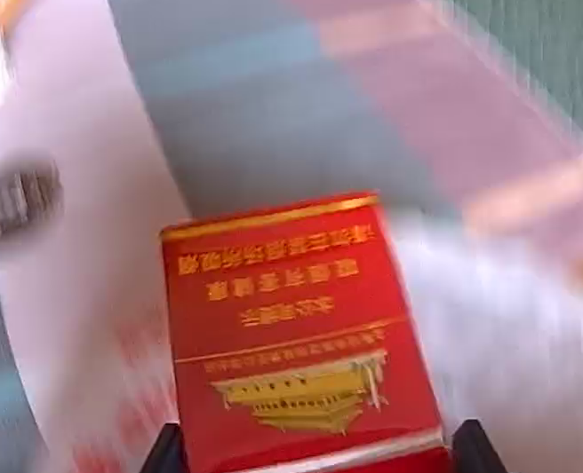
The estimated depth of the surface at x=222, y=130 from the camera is 0.375 m.
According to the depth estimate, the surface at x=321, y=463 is 0.102 m from the camera.
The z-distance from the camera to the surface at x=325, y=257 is 0.125 m.
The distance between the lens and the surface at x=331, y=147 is 0.366 m.
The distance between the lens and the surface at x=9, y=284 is 0.306 m.
